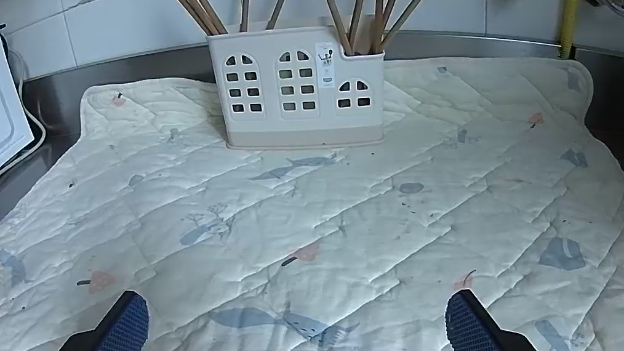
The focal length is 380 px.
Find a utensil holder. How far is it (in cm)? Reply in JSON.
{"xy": [290, 88], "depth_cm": 40.6}
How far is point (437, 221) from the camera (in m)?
0.309
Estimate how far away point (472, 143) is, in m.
0.411
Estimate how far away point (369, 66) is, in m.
0.388
